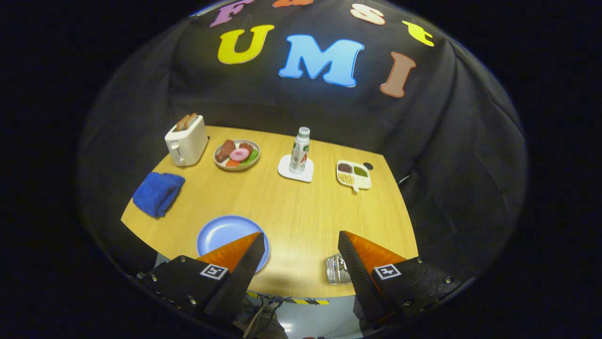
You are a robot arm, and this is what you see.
Which one is less deep in the scene, the blue plate at pixel (221, 234) or the wooden table at pixel (291, 212)?
A. the wooden table B. the blue plate
Answer: B
The white toaster at pixel (186, 141) or the divided tray at pixel (354, 174): which one is farther away from the camera?
A. the divided tray B. the white toaster
Answer: A
Please tell me the depth of the bottle at pixel (299, 151) as seen from the camera.
A. 82 cm B. 33 cm C. 129 cm D. 52 cm
Answer: D
Can you tell me which is farther away, point (202, 237) or point (384, 135)?
A. point (384, 135) B. point (202, 237)
Answer: A
